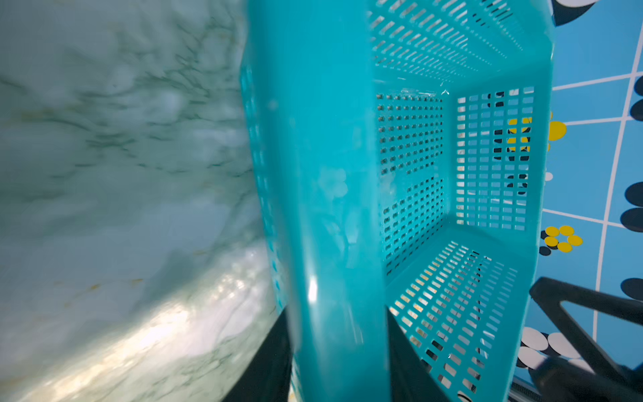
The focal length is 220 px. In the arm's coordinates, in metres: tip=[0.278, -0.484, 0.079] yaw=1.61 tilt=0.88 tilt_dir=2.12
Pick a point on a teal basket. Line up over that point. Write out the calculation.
Teal basket: pixel (396, 96)
Going straight down, the gripper lands at: (262, 273)
Gap right in the image ≈ 0.143 m
Gap up in the image ≈ 0.123 m
Image right, in the arm's axes = (cos(yaw), sin(yaw)) = (cos(1.61), sin(1.61)) = (-0.039, 0.999)
Image up, in the arm's axes = (-sin(yaw), cos(yaw)) = (-0.999, -0.039)
Move = gap right × image right + gap up × image up = 0.143 × (-0.039, 0.999) + 0.123 × (-0.999, -0.039) = (-0.128, 0.138) m
New position = tip + move = (0.278, -0.484) + (-0.128, 0.138) = (0.150, -0.346) m
Length of the move = √((-0.128)² + 0.138²) = 0.188 m
Lined up already (within 0.02 m)? 0.188 ≥ 0.02, so no
